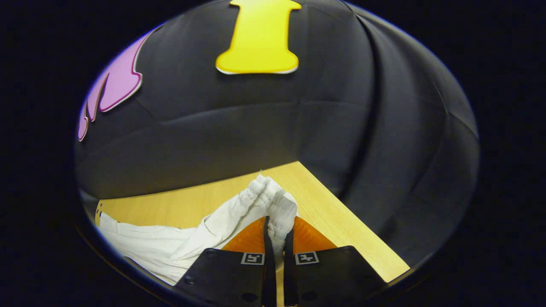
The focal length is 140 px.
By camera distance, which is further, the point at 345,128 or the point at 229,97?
the point at 345,128

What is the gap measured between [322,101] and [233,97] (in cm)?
20.4

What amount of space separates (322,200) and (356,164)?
267 millimetres

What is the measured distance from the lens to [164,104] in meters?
0.168

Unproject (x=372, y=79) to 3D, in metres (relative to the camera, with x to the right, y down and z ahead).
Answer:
(0.289, -0.259, 0.258)

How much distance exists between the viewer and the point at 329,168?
1.451ft

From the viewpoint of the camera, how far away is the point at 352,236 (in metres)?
0.175

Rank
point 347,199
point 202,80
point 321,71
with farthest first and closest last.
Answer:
1. point 347,199
2. point 321,71
3. point 202,80

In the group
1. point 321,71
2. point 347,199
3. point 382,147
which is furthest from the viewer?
point 347,199

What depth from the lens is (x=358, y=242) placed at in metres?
0.159

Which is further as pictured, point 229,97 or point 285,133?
point 285,133

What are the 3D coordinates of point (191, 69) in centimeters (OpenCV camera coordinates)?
(-13.9, -16.7, 15.3)

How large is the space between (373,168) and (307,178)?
10.20 inches

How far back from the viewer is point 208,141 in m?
0.258

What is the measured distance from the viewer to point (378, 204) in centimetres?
39.5

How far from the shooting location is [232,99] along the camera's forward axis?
8.72 inches

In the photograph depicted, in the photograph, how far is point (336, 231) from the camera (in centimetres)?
19.4

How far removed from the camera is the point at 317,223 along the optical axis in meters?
0.217

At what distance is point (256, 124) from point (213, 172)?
17.2cm

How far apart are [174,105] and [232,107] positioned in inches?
4.45

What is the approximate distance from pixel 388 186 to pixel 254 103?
51.2 cm

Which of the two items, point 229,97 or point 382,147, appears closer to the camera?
point 229,97

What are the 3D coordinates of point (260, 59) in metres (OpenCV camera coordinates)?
(-0.024, -0.199, 0.185)
